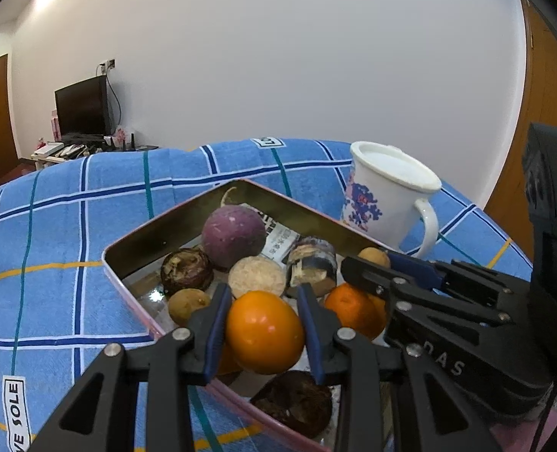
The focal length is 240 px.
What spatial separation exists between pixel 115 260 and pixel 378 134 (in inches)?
44.05

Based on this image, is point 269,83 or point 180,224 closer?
point 180,224

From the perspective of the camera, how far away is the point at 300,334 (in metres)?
0.092

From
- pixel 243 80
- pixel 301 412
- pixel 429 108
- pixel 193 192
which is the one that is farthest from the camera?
pixel 243 80

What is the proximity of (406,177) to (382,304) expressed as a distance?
10.4cm

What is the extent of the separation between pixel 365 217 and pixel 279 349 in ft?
0.526

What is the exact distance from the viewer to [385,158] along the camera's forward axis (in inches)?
8.66

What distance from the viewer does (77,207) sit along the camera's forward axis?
177 millimetres

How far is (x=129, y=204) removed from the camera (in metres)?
0.203

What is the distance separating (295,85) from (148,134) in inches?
38.37

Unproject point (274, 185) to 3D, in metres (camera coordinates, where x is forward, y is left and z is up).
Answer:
(0.263, 0.004, 0.046)

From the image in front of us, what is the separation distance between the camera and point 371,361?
0.206 feet

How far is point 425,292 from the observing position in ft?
0.297

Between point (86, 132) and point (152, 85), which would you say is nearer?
point (152, 85)

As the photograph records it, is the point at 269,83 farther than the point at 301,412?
Yes

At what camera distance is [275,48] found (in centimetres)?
85.7

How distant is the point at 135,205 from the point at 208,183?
0.081 metres

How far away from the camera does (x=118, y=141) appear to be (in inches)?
45.58

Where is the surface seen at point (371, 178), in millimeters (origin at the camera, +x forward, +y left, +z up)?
(187, -80, 41)

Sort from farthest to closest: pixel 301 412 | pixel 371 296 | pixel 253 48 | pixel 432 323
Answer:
pixel 253 48 > pixel 371 296 > pixel 301 412 > pixel 432 323

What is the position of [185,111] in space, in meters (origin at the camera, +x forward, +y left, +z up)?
(1.139, 0.517, 0.655)

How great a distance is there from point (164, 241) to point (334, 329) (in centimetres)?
15.1

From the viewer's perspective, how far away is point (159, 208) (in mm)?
215
